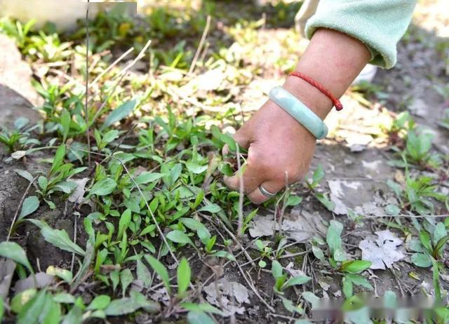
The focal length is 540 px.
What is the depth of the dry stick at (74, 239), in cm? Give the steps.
Endpoints: (76, 212), (72, 272)
Actual span ≈ 5.5 cm
Span in the image = √((76 − 72)² + (272 − 212)²) = 60 px
Depth = focal length × actual span ÷ span in the image = 540 × 5.5 ÷ 60 = 49.5 cm
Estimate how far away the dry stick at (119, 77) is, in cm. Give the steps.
Endpoints: (151, 40), (91, 121)
Actual span ≈ 11.6 cm
Span in the image = √((151 − 91)² + (121 − 40)²) = 101 px
Depth = focal length × actual span ÷ span in the image = 540 × 11.6 ÷ 101 = 62.0 cm
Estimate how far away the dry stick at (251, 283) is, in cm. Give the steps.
Endpoints: (234, 261), (272, 312)
Actual span ≈ 5.8 cm
Span in the image = √((272 − 234)² + (312 − 261)²) = 64 px
Depth = focal length × actual span ÷ span in the image = 540 × 5.8 ÷ 64 = 48.9 cm
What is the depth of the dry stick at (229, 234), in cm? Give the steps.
Endpoints: (200, 213), (255, 266)
Actual span ≈ 7.5 cm
Span in the image = √((255 − 200)² + (266 − 213)²) = 76 px
Depth = focal length × actual span ÷ span in the image = 540 × 7.5 ÷ 76 = 53.3 cm
